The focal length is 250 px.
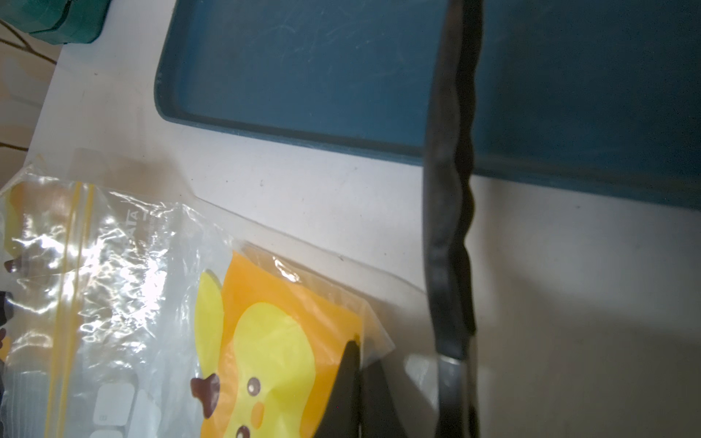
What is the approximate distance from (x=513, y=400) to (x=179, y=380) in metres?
0.158

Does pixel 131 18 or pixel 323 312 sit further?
pixel 131 18

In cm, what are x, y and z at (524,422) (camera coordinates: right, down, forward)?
(5.1, 5.9, 7.5)

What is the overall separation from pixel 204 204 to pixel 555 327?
0.173 metres

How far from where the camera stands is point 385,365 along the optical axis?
95 millimetres

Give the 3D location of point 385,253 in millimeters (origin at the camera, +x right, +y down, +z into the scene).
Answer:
(12, 15, 99)

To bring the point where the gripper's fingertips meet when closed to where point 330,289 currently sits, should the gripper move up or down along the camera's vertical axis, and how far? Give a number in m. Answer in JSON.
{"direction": "up", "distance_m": 0.021}

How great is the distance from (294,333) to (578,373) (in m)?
0.096

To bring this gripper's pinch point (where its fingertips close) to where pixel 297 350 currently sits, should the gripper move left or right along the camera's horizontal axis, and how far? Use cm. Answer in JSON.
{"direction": "left", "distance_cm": 2.5}

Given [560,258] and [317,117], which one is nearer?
[560,258]

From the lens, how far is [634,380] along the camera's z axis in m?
0.066

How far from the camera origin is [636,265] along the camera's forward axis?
68 millimetres

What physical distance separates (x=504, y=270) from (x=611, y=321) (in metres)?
0.028

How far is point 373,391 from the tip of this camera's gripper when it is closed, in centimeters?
2.6

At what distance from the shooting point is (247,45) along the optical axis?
5.79 inches

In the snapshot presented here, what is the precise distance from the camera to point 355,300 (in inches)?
3.96

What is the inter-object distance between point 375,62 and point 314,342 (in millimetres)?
114

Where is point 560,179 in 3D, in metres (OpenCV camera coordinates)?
(0.060, -0.010, 0.072)

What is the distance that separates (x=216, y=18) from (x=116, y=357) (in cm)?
20.9

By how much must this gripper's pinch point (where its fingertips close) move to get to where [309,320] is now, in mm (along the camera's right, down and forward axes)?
(-20, -10, 7)

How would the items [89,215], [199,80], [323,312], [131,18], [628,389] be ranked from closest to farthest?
[628,389] < [323,312] < [89,215] < [199,80] < [131,18]

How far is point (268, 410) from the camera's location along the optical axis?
0.103 meters

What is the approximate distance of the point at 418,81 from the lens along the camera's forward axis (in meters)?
0.098

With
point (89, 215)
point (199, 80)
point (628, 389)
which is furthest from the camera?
point (199, 80)

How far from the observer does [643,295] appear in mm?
67

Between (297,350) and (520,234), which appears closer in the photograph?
(520,234)

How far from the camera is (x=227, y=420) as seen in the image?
0.113m
